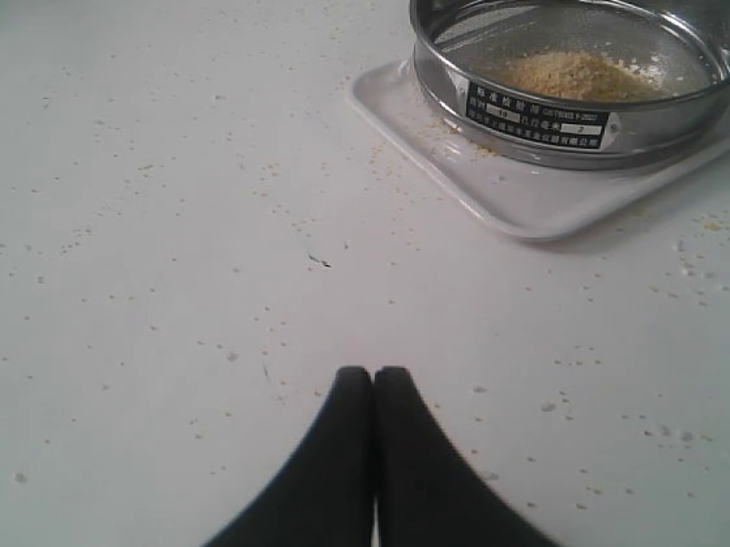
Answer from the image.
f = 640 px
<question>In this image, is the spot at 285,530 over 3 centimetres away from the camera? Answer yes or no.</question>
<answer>yes</answer>
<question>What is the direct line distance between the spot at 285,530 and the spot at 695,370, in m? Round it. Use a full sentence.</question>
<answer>The real-world distance between the spot at 285,530 and the spot at 695,370 is approximately 0.24 metres.</answer>
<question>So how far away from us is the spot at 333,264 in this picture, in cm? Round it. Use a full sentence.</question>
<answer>The spot at 333,264 is at a depth of 32 centimetres.</answer>
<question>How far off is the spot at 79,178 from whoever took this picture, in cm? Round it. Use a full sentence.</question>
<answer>The distance between the lens and the spot at 79,178 is 37 centimetres.</answer>
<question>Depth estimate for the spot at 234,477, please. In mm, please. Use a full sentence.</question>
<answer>From the lens, the spot at 234,477 is about 239 millimetres away.</answer>
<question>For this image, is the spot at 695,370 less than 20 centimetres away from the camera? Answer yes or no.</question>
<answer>no</answer>
